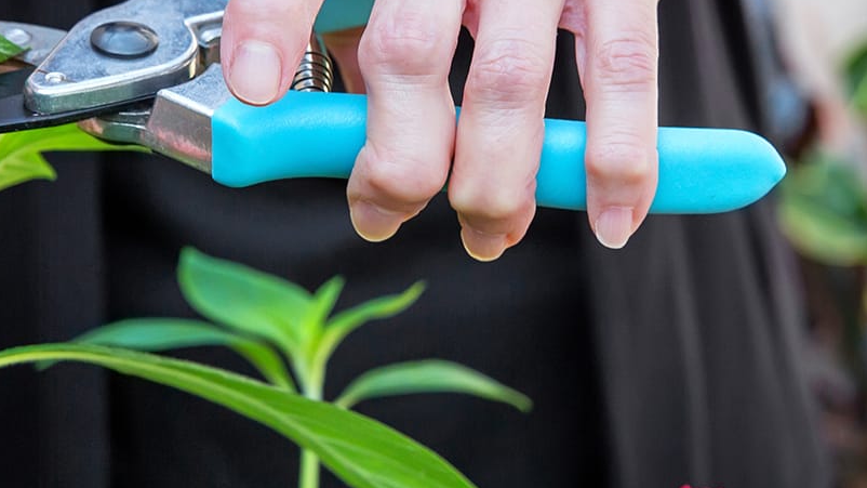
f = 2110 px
<question>Camera-to-blue plastic grip at (559,166) range?</question>
<answer>40.6cm</answer>
<question>depth of the green leaf at (314,432)</question>
<answer>41.3cm</answer>
<question>Quick one: depth of the pruning shears?</question>
<answer>42.3cm</answer>
<question>What depth does the camera see the point at (112,79) at?</question>
<answer>43.6cm</answer>
<question>I'd like the distance from the camera to the point at (507,11).</question>
<answer>40.0cm</answer>
<question>Can you tell if the point at (677,190) is more than 20cm away from the camera?</question>
<answer>yes</answer>
<question>Tell me the distance from the viewpoint to the point at (572,145).</question>
<answer>40.6cm</answer>
